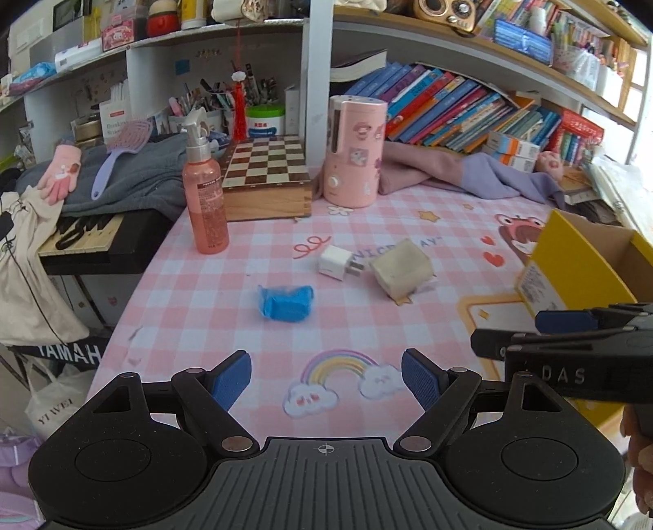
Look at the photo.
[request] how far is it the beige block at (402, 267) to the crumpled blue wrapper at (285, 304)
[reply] 12.0 centimeters
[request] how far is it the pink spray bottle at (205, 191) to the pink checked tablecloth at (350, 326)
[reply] 20.4 centimeters
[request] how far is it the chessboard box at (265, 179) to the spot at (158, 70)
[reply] 54.1 centimeters
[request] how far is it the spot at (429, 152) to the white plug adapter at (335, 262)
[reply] 36.5 centimeters
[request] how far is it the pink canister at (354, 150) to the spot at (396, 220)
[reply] 11.9 centimeters
